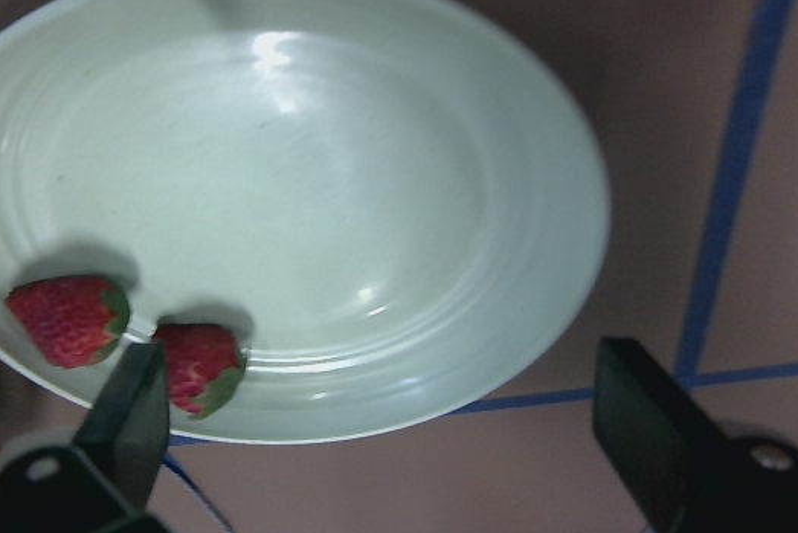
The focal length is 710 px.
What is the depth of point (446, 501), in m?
0.38
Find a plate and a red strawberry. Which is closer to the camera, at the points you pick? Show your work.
Plate: pixel (310, 158), depth ≈ 20.5 cm
Red strawberry: pixel (74, 316), depth ≈ 22.6 cm
Comparison: 20.5 < 22.6
Answer: plate
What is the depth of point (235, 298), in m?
0.25
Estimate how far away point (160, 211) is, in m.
0.22
